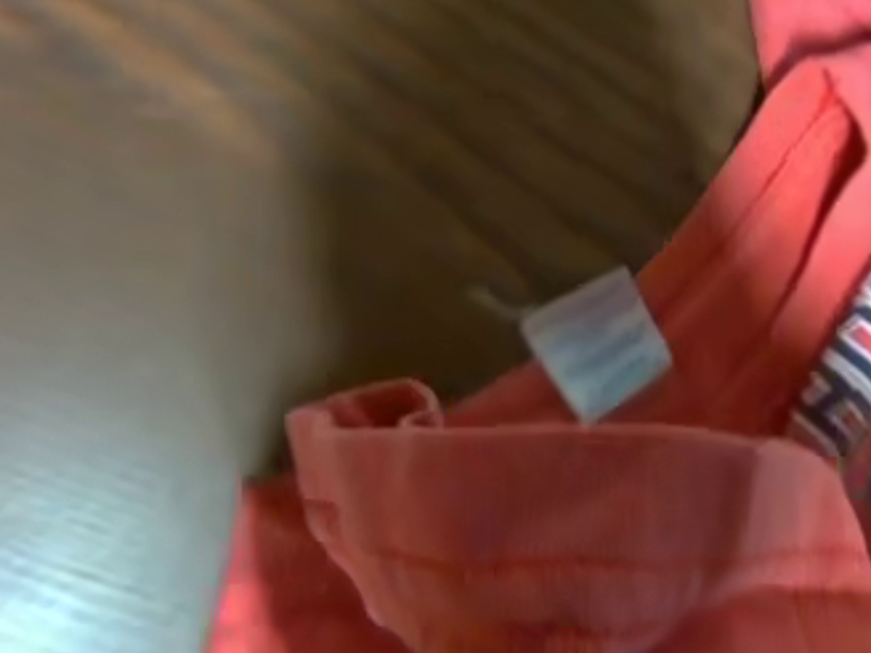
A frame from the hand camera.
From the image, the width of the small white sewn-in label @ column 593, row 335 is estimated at 3.3 cm.
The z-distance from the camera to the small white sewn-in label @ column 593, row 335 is 24.1 cm.
